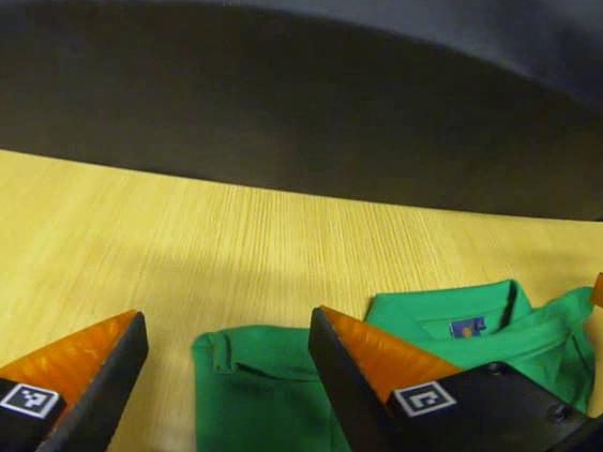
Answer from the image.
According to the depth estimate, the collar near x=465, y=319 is 26.4 cm from the camera.
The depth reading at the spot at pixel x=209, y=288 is 25.0 cm.
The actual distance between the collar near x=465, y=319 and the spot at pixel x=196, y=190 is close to 28.7 cm.
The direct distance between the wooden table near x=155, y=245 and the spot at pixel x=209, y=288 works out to 6.3 cm.
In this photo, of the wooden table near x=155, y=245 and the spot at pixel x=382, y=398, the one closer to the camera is the spot at pixel x=382, y=398.
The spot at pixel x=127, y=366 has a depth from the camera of 11.2 cm.
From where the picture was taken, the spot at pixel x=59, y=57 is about 17.4 cm away.
